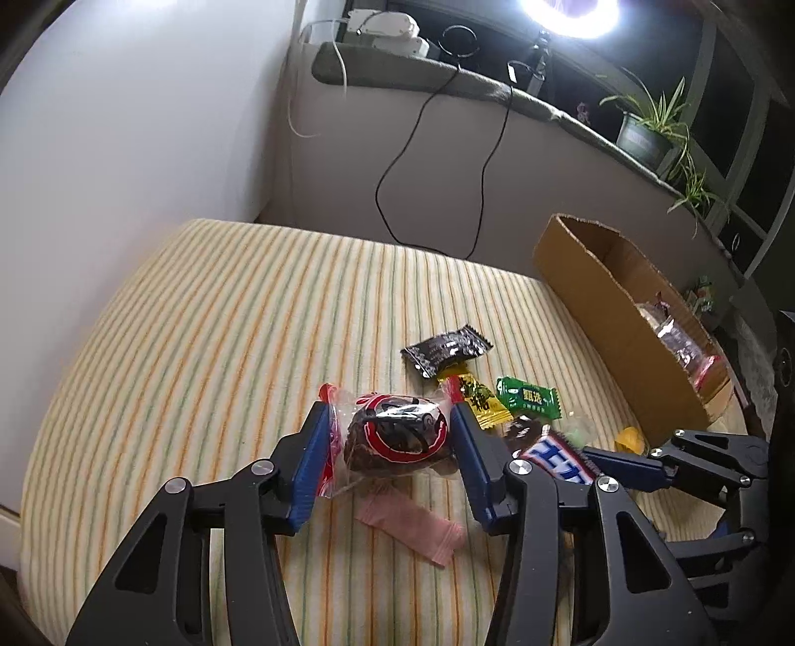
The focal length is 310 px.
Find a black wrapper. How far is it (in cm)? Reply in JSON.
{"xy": [447, 351], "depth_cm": 17.7}
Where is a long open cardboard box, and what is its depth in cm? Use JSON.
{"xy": [611, 328], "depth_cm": 21.3}
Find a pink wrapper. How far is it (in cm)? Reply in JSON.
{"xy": [413, 529], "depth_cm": 11.3}
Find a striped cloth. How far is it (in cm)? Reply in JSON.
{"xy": [199, 348], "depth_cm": 14.9}
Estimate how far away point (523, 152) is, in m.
0.441
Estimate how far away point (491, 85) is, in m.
0.362
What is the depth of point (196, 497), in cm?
6.6
